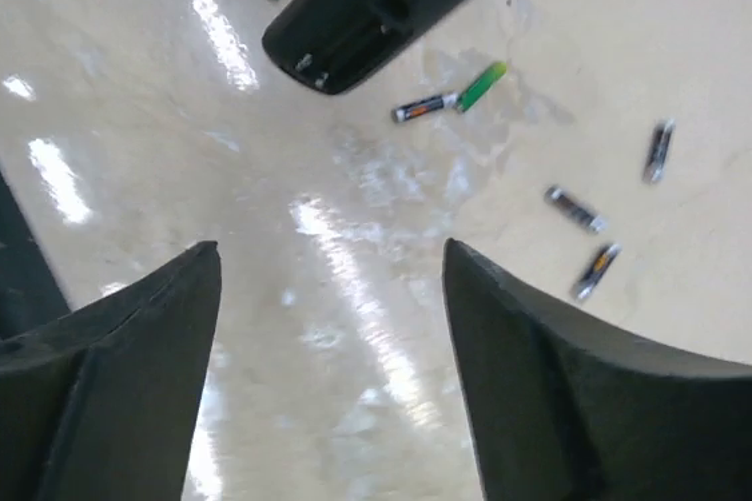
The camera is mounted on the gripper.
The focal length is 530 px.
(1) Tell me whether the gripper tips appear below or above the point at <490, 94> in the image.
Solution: below
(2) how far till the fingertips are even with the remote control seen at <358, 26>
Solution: about 90 mm
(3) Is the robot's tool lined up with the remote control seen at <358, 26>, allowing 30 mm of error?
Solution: yes
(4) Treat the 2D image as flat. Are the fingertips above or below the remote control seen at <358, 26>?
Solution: below
